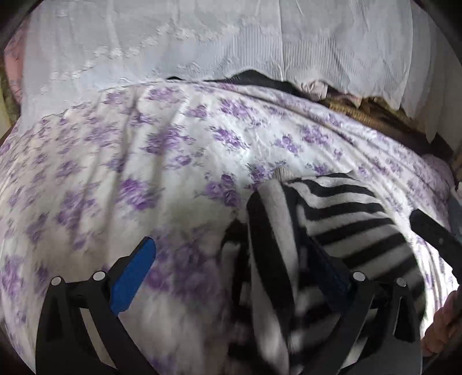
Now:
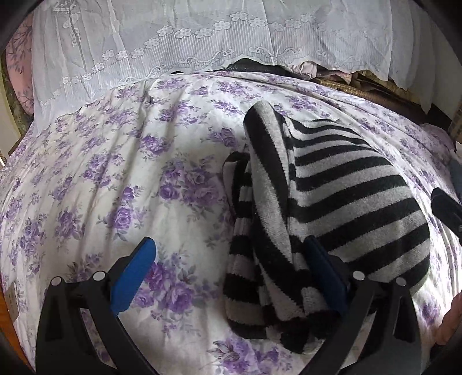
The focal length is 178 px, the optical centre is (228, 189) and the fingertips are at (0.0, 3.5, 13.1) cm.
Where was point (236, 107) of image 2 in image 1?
[239, 137]
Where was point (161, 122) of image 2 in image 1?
[148, 155]
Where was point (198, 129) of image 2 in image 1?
[191, 176]
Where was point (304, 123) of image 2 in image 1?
[319, 181]
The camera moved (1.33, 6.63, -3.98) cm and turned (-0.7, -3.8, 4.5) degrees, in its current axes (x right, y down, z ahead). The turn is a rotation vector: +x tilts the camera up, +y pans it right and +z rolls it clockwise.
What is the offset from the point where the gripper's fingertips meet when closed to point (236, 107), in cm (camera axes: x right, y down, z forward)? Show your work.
In image 1: (239, 137)
Lens distortion: too large to triangulate
Depth by eye: about 30.3 cm
Right of the camera: about 1.3 cm
Down from the camera: about -15.1 cm
Offset = (right, down, depth) - fingertips = (1.3, -15.1, 30.3) - (0.0, 3.5, 13.1) = (1.3, -18.6, 17.2) cm
If I closed now, would that point be between the fingertips? no
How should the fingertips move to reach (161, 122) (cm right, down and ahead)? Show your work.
In image 1: (148, 155)
Lens distortion: too large to triangulate
Depth by eye: about 24.9 cm
Right of the camera: about -10.4 cm
Down from the camera: about -10.3 cm
Offset = (right, down, depth) - fingertips = (-10.4, -10.3, 24.9) - (0.0, 3.5, 13.1) = (-10.4, -13.8, 11.8) cm
If I closed now, would that point be between the fingertips? no
